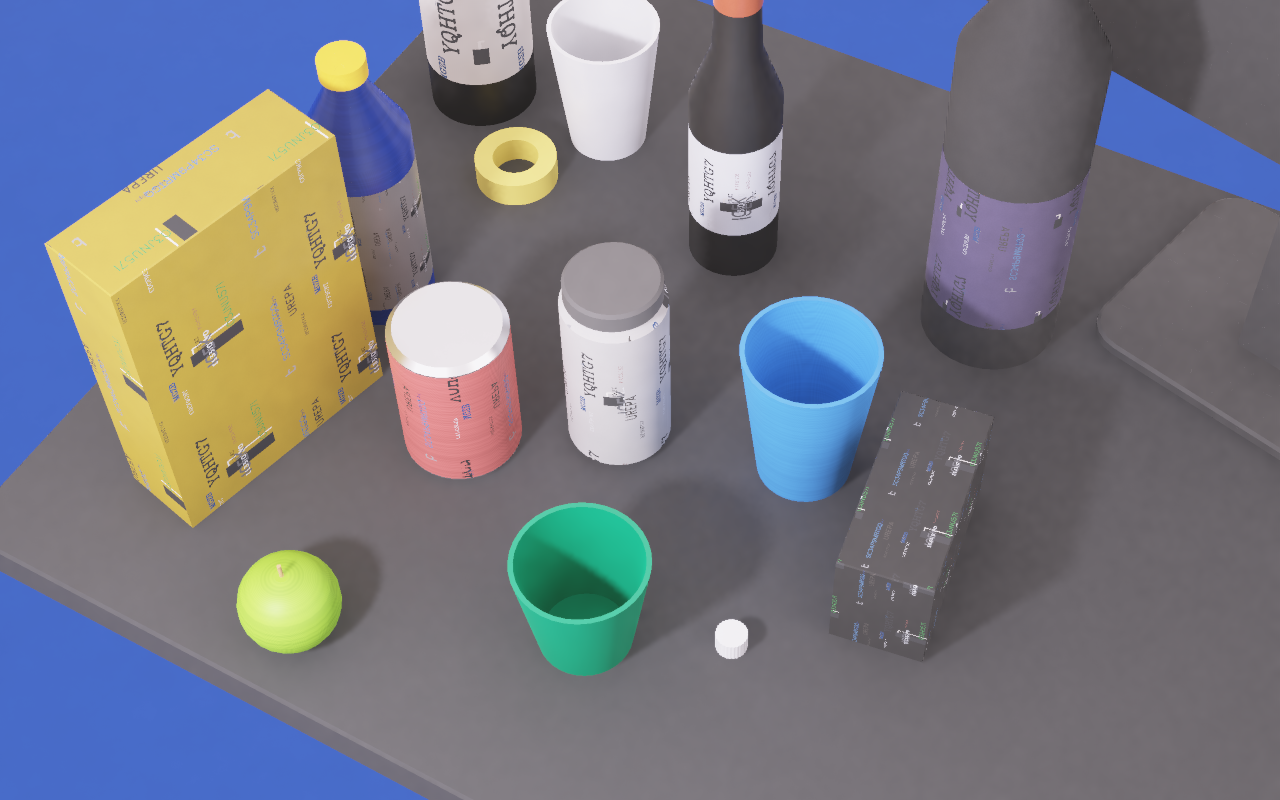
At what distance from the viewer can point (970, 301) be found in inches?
48.90

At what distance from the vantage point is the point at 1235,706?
1134 millimetres

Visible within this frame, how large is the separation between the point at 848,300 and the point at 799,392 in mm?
115

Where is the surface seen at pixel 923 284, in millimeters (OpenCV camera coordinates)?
(189, -77, 1332)

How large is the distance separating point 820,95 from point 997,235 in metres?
0.295

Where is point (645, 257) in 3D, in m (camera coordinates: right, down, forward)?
(0.003, -0.083, 1.159)

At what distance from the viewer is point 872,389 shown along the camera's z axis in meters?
1.150

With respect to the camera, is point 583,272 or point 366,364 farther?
point 366,364

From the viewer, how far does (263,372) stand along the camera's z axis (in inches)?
46.96

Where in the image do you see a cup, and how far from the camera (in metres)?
(608, 87), 1.342 metres

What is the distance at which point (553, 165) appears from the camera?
1.381 m

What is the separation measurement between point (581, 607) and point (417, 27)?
177.9 cm

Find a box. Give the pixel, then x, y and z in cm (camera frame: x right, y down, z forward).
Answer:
[909, 526], at (15.1, 7.1, 112.2)

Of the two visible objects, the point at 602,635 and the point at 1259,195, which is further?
the point at 1259,195

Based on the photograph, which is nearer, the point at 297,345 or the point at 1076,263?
the point at 297,345

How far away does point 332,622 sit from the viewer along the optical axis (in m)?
1.150

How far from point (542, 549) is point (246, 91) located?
174.3 centimetres

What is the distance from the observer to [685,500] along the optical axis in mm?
1230

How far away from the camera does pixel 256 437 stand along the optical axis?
1.224 meters
